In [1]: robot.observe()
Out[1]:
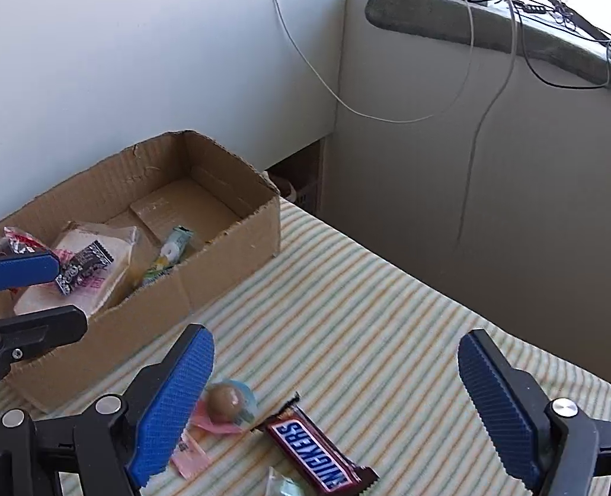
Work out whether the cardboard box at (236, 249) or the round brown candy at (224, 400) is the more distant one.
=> the cardboard box
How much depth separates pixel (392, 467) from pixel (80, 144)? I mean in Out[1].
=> 146 mm
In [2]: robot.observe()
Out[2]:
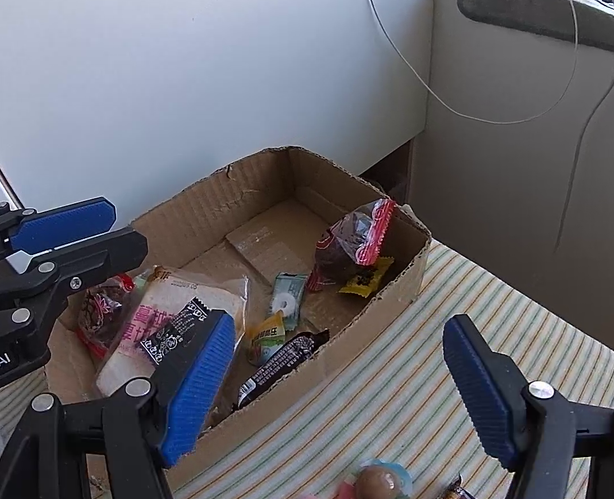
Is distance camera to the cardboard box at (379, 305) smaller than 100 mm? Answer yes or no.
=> no
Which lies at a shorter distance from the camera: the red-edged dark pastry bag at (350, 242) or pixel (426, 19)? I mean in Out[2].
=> the red-edged dark pastry bag at (350, 242)
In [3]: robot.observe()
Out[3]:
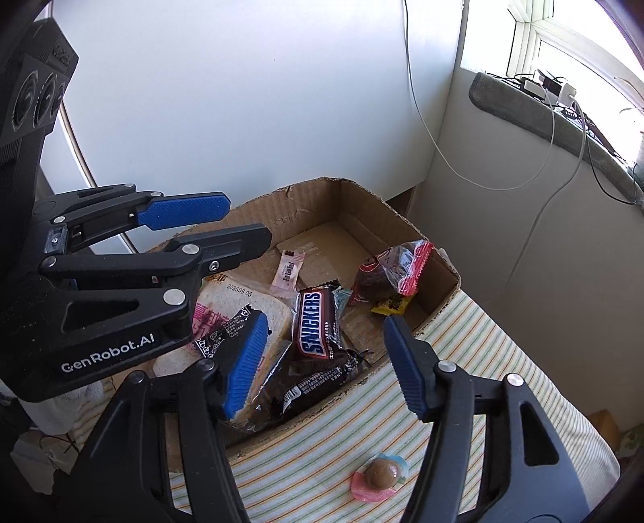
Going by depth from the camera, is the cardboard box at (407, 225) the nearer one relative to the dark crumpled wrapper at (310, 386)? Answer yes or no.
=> no
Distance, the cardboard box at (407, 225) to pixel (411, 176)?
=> 380 mm
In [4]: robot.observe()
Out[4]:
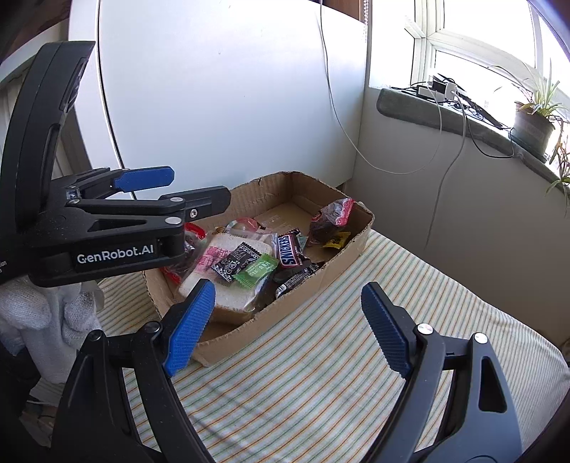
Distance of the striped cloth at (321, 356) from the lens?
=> 188 mm
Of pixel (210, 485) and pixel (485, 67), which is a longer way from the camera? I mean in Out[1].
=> pixel (485, 67)
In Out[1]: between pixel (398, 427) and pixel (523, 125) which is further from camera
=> pixel (523, 125)
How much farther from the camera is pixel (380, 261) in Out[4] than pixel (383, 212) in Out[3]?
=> 58 mm
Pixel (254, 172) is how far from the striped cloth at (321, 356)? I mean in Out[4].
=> 330 mm
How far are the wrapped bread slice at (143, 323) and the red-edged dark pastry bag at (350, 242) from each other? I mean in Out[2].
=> 147 mm
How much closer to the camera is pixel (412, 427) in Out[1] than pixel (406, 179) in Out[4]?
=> 336 mm
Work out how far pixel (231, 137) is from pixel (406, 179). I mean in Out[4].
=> 486 mm
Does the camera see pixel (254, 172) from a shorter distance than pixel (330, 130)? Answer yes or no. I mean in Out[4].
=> yes
